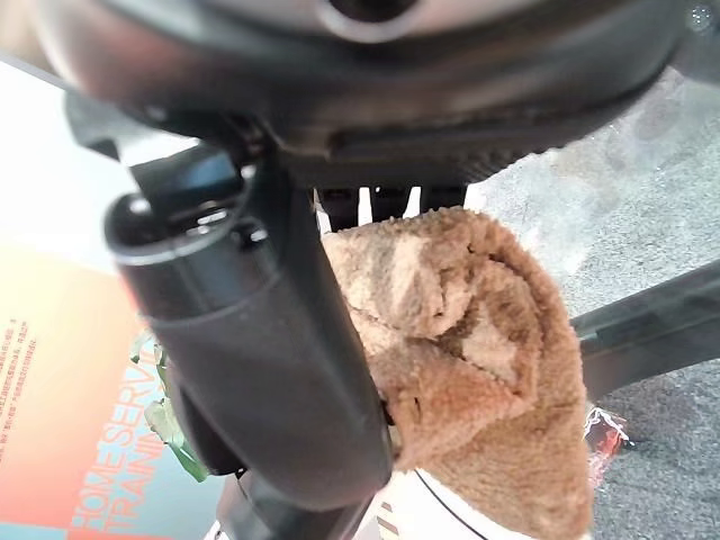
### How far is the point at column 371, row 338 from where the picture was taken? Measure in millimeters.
~116 mm

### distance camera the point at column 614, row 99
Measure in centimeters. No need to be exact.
~5 cm

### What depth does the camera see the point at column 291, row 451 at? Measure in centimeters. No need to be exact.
~9 cm

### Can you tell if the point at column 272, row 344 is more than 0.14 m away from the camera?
No

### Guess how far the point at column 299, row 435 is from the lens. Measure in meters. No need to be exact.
~0.08 m

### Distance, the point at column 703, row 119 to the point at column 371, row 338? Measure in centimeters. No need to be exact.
~77 cm

